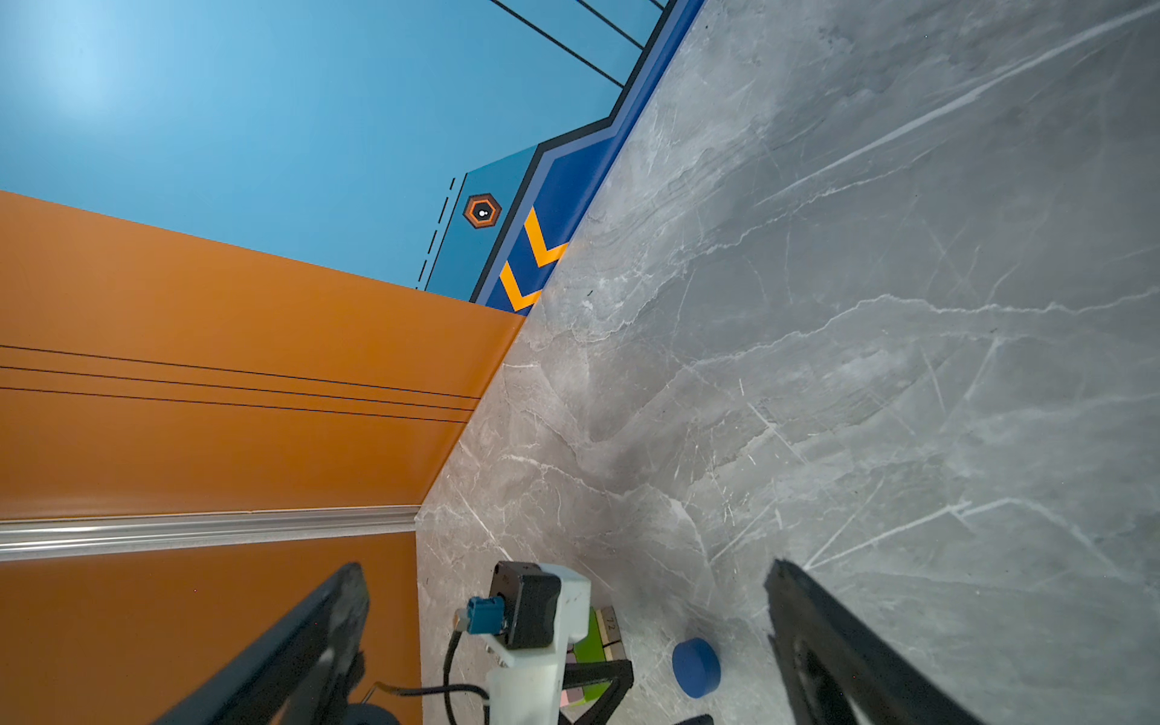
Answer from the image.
Question: width of the blue short cylinder seen at [695, 658]? (in cm) Just the number.
Answer: 3

Question: i need the depth for the blue short cylinder seen at [695, 658]
(in cm) Just the number.
Answer: 28

